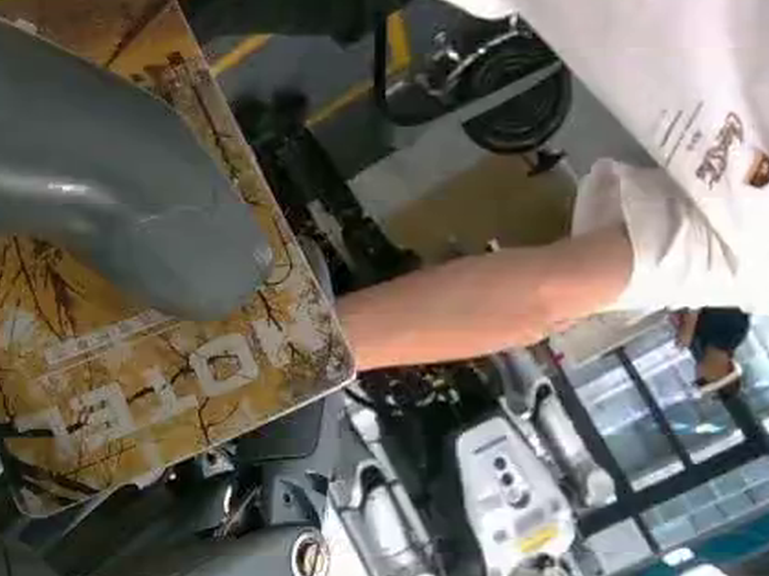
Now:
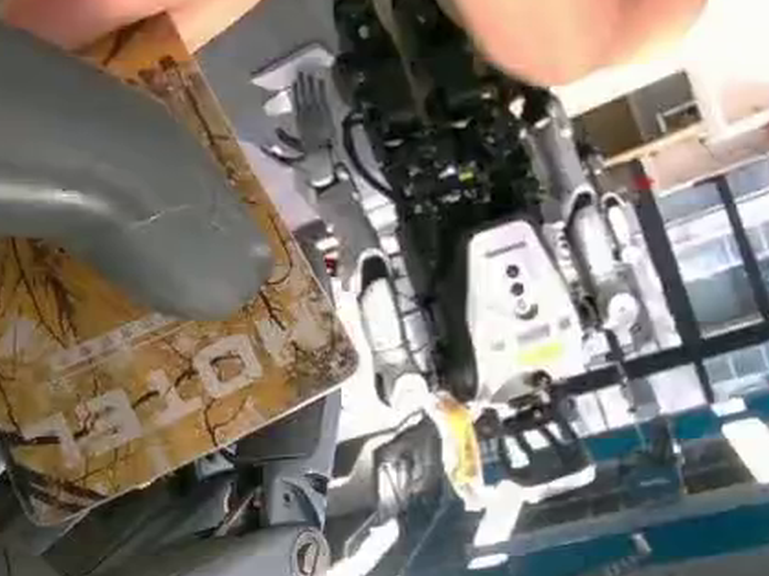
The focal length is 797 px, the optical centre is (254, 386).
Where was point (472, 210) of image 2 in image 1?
[450, 411]
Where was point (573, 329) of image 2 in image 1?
[563, 510]
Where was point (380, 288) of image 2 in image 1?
[381, 496]
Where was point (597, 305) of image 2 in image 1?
[576, 483]
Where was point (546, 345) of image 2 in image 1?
[542, 530]
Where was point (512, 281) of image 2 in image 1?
[501, 473]
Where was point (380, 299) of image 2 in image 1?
[382, 507]
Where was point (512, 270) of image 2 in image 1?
[500, 463]
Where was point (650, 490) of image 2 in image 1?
out of view
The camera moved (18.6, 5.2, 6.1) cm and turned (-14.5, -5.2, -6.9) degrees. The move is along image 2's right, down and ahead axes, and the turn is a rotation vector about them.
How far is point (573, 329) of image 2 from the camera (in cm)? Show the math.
Match in image 1: (563, 510)
Lens distortion: small
Without the rotation = (563, 510) rotated by (14.5, 5.2, 6.9) degrees = (639, 350)
Shift in x = 639 - 573 = 66 px
Pixels from centre = 639 - 254 = 385 px
Depth = (focal length · move right - pixels from centre · move ahead) / shift = (797 · 18.6 - 385 · 6.1) / 66 = (14824.2 - 2348.5) / 66 = 12475.7 / 66 = 189.0 cm
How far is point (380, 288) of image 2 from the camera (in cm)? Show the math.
Match in image 1: (381, 496)
Lens distortion: small
Without the rotation = (381, 496) rotated by (14.5, 5.2, 6.9) degrees = (454, 313)
Shift in x = 454 - 380 = 74 px
Pixels from centre = 454 - 254 = 200 px
Depth = (focal length · move right - pixels from centre · move ahead) / shift = (797 · 18.6 - 200 · 6.1) / 74 = (14824.2 - 1220) / 74 = 13604.2 / 74 = 183.8 cm
